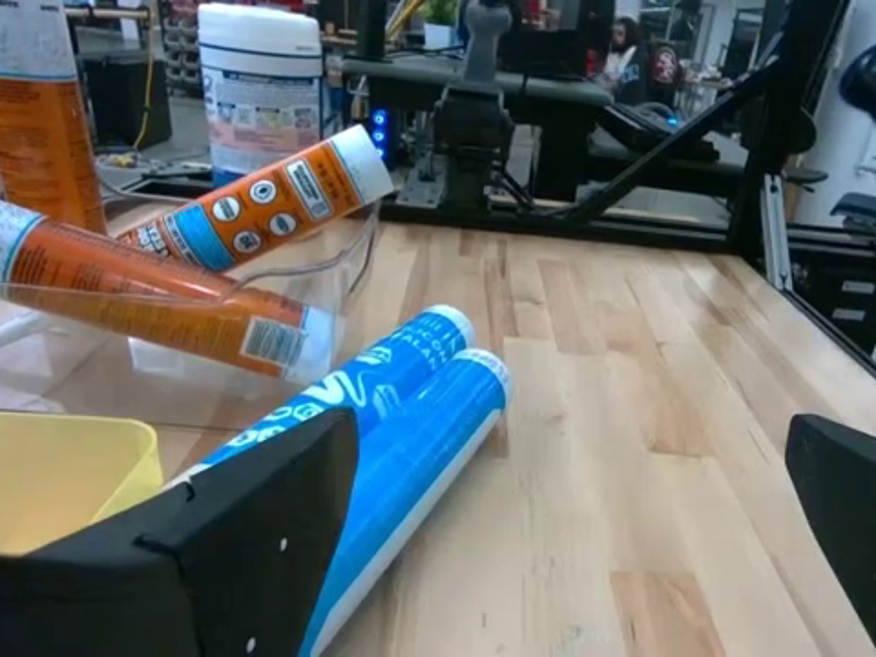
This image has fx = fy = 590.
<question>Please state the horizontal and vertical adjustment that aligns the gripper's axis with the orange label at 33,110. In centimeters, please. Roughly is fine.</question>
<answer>left: 29 cm; up: 6 cm</answer>
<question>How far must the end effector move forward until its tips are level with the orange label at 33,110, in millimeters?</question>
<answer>about 259 mm</answer>
